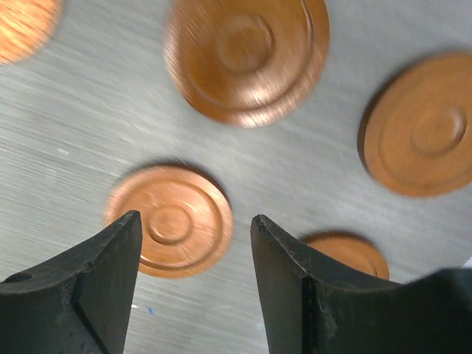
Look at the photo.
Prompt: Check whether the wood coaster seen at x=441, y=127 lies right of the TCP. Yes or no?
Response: yes

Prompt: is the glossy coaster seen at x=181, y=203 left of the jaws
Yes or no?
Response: yes

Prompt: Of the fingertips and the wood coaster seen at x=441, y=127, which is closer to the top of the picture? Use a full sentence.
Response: The wood coaster seen at x=441, y=127 is nearer the top of the picture than the fingertips.

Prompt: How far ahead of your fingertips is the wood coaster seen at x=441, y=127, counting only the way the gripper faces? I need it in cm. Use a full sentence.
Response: The gripper's remaining advance to be level with the wood coaster seen at x=441, y=127 is 10.1 centimetres.

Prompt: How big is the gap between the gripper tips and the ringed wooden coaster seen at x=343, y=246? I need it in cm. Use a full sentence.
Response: The ringed wooden coaster seen at x=343, y=246 sits 18.3 centimetres from the gripper's fingertips.

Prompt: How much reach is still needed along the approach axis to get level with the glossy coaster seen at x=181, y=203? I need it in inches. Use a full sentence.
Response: Looking down the gripper's axis, the fingertips are behind the glossy coaster seen at x=181, y=203 by 2.9 inches.

